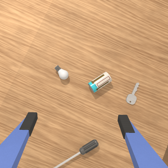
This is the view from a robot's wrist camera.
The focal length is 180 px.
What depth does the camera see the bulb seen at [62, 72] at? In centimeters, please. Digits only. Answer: 40.4
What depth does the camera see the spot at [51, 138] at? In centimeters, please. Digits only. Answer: 40.7
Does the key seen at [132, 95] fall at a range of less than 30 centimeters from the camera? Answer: no
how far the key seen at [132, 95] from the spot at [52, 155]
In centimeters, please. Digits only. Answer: 23.0
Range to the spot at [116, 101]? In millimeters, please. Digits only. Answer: 427
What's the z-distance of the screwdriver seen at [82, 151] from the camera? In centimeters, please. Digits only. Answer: 39.3
